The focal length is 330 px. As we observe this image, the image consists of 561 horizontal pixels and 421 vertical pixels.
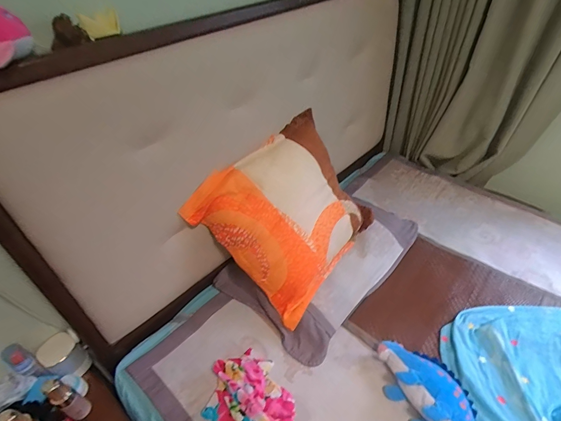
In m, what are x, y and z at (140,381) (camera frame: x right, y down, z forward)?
(-0.378, 0.462, 0.901)

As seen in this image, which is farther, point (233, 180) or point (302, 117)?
point (302, 117)

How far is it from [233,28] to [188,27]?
0.155m

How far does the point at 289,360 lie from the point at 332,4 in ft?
3.500

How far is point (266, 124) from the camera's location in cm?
112.7

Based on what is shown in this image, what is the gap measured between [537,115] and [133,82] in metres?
1.367

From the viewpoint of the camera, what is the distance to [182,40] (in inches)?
30.93

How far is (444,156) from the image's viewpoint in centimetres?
149.6

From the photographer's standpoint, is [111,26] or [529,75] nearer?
[111,26]

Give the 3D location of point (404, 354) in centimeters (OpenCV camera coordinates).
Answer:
(32.3, 37.6, 87.2)

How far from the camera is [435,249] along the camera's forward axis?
47.76 inches

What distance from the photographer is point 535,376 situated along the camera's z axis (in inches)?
33.81

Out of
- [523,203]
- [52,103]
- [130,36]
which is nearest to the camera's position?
[52,103]

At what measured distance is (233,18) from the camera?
863 mm

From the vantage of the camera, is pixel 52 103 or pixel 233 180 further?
pixel 233 180

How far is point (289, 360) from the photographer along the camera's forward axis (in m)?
0.937

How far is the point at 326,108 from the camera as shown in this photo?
123.4cm

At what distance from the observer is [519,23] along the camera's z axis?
107.9 centimetres

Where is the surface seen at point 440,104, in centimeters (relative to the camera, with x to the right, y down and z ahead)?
(65.5, -43.4, 136.8)

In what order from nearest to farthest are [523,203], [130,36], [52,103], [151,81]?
[52,103], [130,36], [151,81], [523,203]

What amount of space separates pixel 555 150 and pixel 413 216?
23.44 inches

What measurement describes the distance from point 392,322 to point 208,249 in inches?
23.67

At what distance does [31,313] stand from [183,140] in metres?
0.566
